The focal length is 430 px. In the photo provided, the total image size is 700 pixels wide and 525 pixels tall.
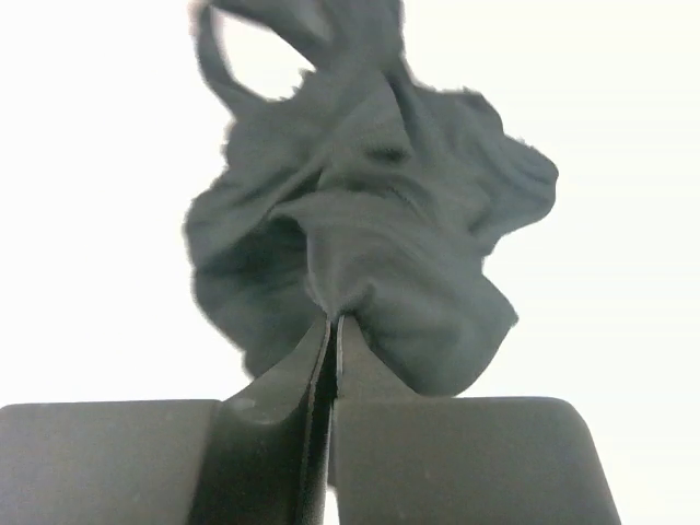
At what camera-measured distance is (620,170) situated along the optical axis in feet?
0.824

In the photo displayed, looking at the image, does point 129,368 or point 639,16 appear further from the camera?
point 129,368

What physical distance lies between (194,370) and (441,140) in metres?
0.233

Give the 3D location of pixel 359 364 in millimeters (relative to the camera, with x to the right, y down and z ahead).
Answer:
(2, 22, 97)

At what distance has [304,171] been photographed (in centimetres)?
24.0

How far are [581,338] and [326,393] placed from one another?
0.715 feet

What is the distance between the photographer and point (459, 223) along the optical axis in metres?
0.234

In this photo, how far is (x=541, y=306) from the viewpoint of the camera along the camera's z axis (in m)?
0.255

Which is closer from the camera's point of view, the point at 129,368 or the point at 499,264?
the point at 499,264

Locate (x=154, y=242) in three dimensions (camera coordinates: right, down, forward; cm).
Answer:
(-15.5, -1.9, 33.7)

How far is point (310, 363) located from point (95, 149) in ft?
0.931

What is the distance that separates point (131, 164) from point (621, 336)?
0.346 metres

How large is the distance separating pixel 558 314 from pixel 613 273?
0.039 m

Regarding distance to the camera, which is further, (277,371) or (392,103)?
(392,103)

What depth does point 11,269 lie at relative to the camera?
1.082 ft

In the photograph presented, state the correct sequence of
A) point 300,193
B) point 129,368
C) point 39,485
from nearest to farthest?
point 39,485 < point 300,193 < point 129,368

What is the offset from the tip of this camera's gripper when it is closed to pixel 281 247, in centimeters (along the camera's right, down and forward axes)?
(-3.3, -2.9, 8.7)

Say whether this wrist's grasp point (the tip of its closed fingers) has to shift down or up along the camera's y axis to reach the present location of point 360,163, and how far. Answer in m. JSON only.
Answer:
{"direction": "up", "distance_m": 0.074}

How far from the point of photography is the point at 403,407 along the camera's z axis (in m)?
0.033

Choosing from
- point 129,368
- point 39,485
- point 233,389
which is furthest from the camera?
point 129,368

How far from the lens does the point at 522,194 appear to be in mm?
249

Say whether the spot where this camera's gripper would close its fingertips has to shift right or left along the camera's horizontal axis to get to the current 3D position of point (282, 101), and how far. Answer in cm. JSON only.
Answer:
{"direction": "left", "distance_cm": 3.8}

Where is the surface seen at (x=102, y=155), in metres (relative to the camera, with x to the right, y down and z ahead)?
(-0.179, -0.079, 0.305)

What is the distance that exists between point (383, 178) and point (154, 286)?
20.8 centimetres

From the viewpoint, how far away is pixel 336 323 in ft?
0.443

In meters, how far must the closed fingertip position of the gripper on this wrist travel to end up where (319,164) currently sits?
0.117

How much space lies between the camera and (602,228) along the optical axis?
9.89 inches
